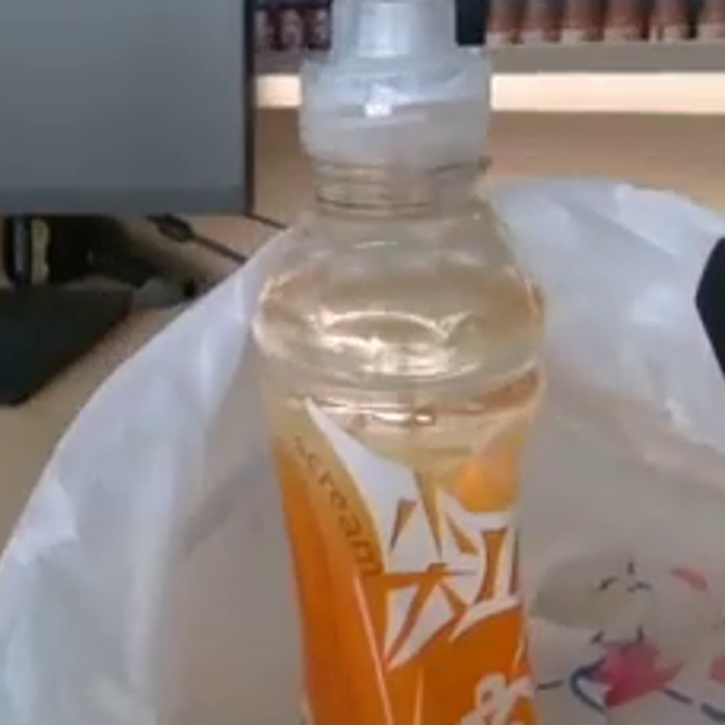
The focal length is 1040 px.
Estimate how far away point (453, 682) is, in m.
0.241
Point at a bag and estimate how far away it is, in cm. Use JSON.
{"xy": [116, 707], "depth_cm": 18.1}
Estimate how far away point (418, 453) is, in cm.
21.8
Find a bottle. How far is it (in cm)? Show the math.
Location: (399, 316)
Edge pixels: (269, 420), (533, 417)
Size in the image = sqrt((533 - 269)**2 + (420 - 417)**2) = 264 px
Real size ~ 5.8 cm
Distance from the camera = focal length * real size / size in the image = 1040 * 5.8 / 264 = 22.8 cm
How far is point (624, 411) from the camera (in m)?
0.352
